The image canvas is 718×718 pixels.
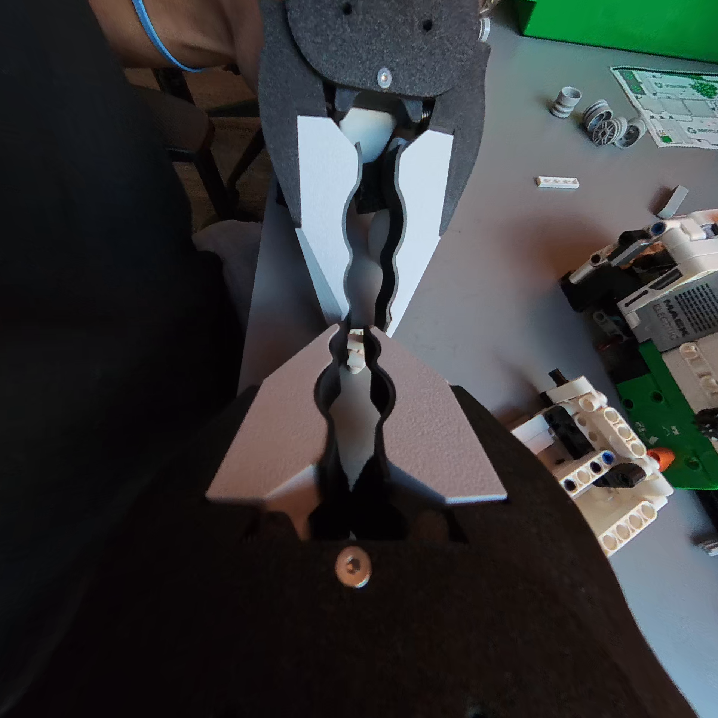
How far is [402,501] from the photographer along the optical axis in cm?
7.1

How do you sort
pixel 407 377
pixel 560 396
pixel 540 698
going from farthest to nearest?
pixel 560 396
pixel 407 377
pixel 540 698

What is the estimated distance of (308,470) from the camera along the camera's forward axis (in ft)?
0.226

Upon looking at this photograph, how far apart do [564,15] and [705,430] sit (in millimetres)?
406

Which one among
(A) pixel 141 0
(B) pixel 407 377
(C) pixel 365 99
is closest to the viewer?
(B) pixel 407 377

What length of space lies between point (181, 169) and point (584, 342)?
4.597 feet

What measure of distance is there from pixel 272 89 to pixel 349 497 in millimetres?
171

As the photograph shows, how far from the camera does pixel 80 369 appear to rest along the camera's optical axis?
5.12 inches

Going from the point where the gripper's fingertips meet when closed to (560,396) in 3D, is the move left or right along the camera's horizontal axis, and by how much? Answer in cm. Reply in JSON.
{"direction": "right", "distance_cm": 10.3}

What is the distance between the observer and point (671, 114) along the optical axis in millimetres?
283

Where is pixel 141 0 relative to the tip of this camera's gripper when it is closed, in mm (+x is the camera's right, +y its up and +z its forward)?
(-128, 197, 26)

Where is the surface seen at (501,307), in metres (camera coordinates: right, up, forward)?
(0.090, 0.033, 0.190)

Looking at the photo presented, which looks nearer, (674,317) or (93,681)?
(93,681)

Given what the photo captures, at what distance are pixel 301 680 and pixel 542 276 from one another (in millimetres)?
230

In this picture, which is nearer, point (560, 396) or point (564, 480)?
point (564, 480)

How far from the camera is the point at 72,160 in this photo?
131 millimetres

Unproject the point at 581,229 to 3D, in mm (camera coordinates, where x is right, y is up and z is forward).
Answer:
(163, 95, 221)

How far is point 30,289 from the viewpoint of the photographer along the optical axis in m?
0.117

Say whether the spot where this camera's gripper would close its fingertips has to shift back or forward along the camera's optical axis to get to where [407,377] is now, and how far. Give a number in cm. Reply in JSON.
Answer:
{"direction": "back", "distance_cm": 5.3}

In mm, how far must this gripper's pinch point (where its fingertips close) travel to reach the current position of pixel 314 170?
71

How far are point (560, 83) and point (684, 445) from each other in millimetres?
337

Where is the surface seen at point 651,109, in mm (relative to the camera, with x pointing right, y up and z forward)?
(275, 234, 282)

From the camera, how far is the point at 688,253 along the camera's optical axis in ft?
0.435

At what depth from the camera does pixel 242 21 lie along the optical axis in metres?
0.162

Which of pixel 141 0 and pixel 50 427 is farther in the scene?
pixel 141 0

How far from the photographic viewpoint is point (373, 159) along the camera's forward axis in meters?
0.146

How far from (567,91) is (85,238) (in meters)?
0.373
